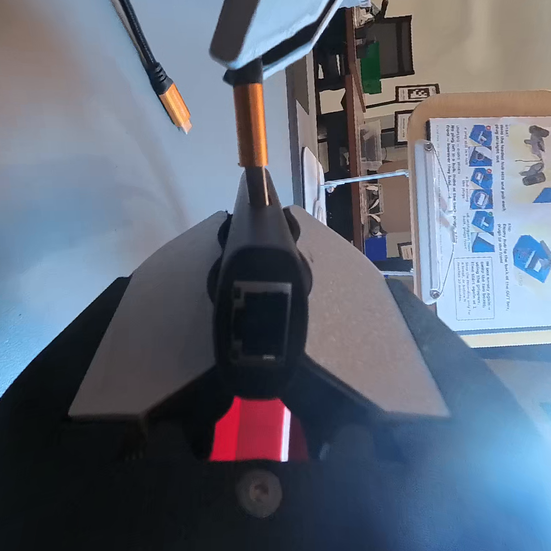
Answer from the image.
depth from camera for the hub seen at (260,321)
approximately 0.060 metres

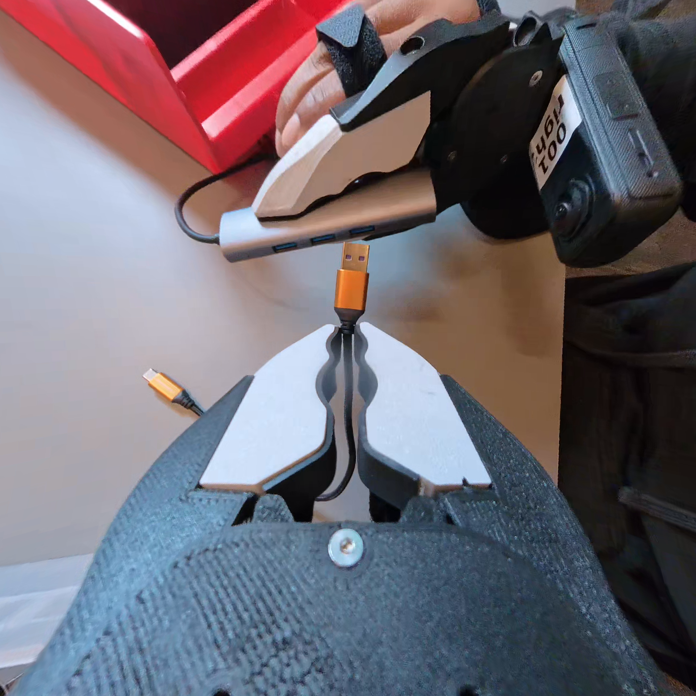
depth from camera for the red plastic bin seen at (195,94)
approximately 0.247 metres

